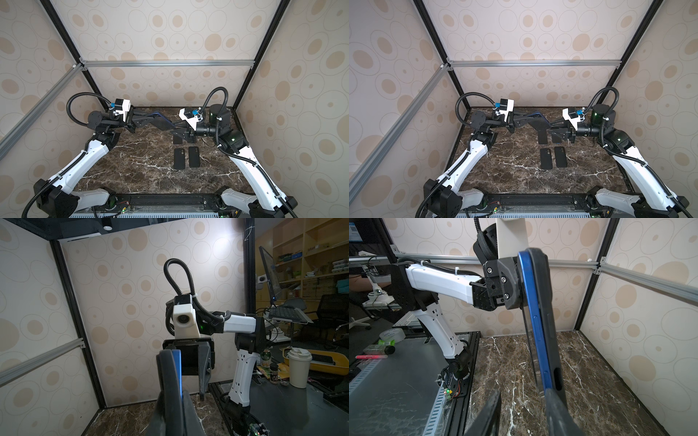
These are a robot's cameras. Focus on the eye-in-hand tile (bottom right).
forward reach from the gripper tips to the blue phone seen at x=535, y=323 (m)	0.017
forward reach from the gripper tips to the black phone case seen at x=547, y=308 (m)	0.021
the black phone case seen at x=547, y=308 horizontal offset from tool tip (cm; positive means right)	1.8
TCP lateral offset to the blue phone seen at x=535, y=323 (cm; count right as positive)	1.0
